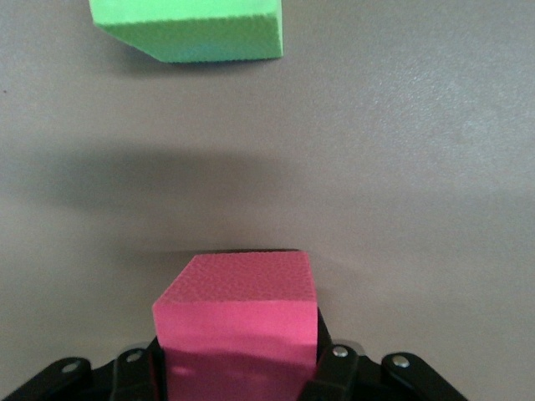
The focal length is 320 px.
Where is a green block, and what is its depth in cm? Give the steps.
Position in the image: (193, 28)
Endpoints: (106, 31), (282, 31)
Apparent size = 282 - 106 = 176 px
True size ≈ 5.9 cm
Depth = focal length · true size / apparent size = 320 · 5.9 / 176 = 10.7 cm
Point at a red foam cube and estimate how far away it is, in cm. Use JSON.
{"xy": [236, 322], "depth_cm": 11.1}
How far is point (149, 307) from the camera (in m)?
0.185
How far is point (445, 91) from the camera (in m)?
0.156
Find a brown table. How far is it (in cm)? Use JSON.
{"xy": [417, 167], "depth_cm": 16.3}
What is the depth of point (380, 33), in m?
0.153
